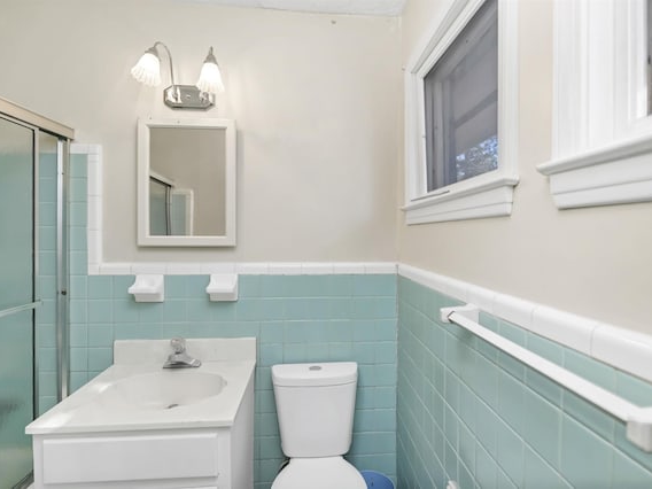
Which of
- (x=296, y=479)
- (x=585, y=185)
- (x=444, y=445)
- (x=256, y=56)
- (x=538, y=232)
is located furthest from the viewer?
(x=256, y=56)

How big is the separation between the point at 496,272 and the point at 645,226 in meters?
0.39

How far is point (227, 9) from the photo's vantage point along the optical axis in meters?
1.68

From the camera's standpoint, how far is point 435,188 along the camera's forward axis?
1449 mm

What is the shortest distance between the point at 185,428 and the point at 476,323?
0.92m

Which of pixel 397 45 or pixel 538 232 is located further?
pixel 397 45

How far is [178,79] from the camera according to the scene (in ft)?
5.46

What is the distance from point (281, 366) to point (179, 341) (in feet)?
1.48

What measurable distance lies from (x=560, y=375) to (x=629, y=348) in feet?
0.30

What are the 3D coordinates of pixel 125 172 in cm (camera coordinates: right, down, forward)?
(-88, -32, 166)

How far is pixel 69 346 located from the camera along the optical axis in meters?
1.65

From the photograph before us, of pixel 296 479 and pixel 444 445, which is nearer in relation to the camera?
pixel 444 445

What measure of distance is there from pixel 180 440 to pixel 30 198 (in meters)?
1.17

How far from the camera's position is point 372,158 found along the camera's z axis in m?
1.73

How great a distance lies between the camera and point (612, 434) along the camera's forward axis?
51 cm

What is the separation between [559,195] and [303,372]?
1.26 m

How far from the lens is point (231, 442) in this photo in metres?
1.18

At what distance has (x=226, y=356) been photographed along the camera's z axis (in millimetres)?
1670

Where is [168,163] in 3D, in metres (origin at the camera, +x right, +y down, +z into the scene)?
(-0.69, -0.36, 1.65)

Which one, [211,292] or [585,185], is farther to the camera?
[211,292]

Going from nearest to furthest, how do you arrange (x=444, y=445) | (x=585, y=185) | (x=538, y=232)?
(x=585, y=185) → (x=538, y=232) → (x=444, y=445)

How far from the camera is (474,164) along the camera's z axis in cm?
111

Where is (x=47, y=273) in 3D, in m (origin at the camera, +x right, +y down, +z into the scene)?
(-1.19, 0.13, 1.62)
